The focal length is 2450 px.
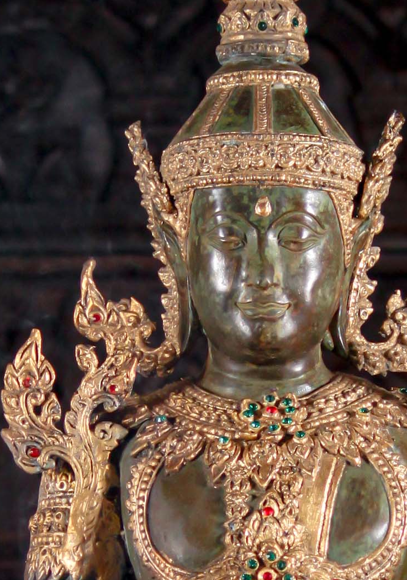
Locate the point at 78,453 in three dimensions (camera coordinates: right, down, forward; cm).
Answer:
(-25, 32, 481)

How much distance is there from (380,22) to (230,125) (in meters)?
1.18

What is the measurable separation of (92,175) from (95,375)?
1.16 metres

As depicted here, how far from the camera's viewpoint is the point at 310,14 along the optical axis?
5916mm

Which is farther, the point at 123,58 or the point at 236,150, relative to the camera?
the point at 123,58

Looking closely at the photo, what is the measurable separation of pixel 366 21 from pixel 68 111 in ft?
2.46

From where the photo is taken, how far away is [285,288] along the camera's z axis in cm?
477

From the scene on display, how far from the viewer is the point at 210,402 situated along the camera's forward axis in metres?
4.87

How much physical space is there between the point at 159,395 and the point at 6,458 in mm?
974

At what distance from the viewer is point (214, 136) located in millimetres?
4811

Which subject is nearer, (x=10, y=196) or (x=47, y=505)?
(x=47, y=505)

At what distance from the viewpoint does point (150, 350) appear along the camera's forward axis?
4945 millimetres

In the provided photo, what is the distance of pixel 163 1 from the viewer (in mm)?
5941

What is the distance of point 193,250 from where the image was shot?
4875 mm

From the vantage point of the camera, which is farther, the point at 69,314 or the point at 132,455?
the point at 69,314

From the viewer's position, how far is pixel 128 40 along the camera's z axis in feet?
19.5

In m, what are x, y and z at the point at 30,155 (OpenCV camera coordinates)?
(-0.42, -0.32, 5.94)

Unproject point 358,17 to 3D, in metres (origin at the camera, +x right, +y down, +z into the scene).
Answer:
(0.37, -0.65, 5.90)

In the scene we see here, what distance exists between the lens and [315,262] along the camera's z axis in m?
4.81

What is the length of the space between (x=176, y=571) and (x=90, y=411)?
0.37 meters

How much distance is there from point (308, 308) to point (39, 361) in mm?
539
